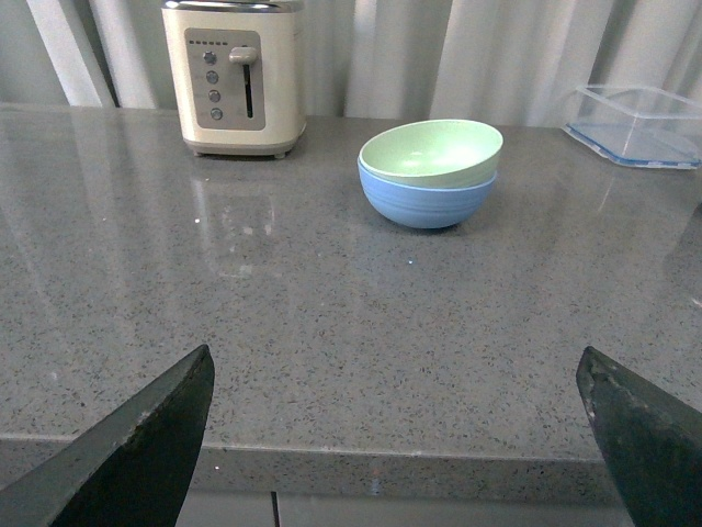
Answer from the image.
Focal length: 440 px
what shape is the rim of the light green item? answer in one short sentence The rim is round.
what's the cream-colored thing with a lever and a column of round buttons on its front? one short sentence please It's a toaster.
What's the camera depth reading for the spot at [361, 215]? approx. 449mm
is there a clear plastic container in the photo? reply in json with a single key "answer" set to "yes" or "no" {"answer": "yes"}
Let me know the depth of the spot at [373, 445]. approx. 226mm
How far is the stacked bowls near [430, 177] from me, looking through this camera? approx. 370mm
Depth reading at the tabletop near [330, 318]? approx. 309mm
